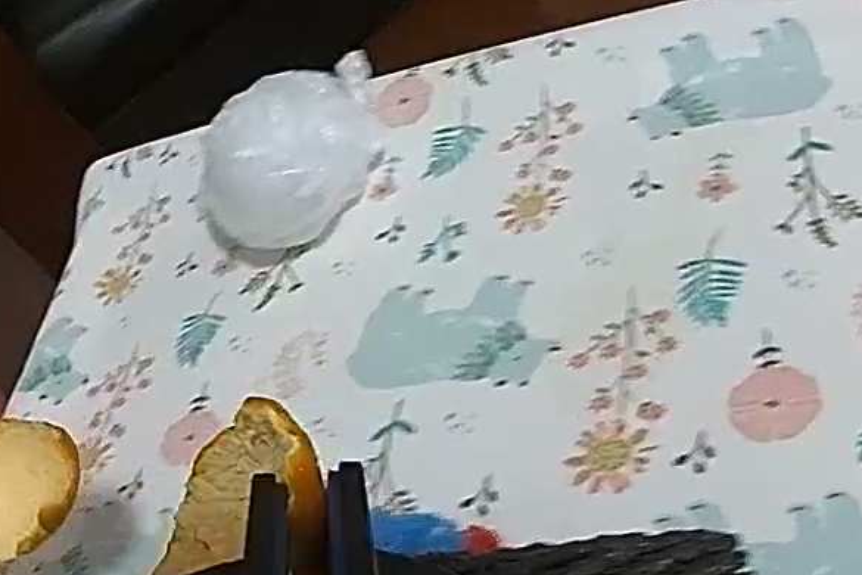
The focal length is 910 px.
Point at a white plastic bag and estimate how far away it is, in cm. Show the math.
Pixel: (292, 146)
Edges: (201, 184), (380, 135)
Size in the image = sqrt((380 - 201)**2 + (184 - 135)**2) = 186 px
Actual size ~ 6.3 cm
Depth = focal length * actual size / size in the image = 910 * 6.3 / 186 = 30.8 cm
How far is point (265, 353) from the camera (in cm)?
30.0
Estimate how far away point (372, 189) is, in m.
0.32
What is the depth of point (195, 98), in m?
1.26
